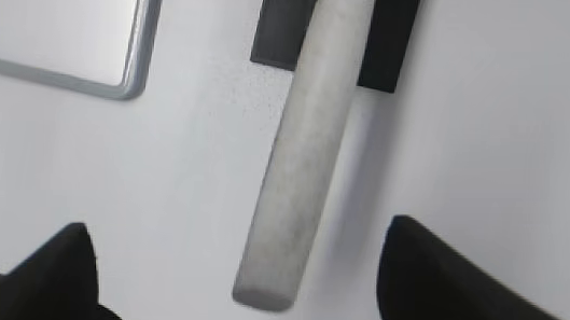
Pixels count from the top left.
1. Is the pale speckled handle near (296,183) higher or lower than the gripper's aim point in the wrist camera, and by what distance in centimeters?
up: 0.6
2. How far forward is the pale speckled handle, measured from the fingertips along where the gripper points in centimeters?
2.7
3. how much left or right till im lined up with the pale speckled handle
Use centimeters.
right: 1.6
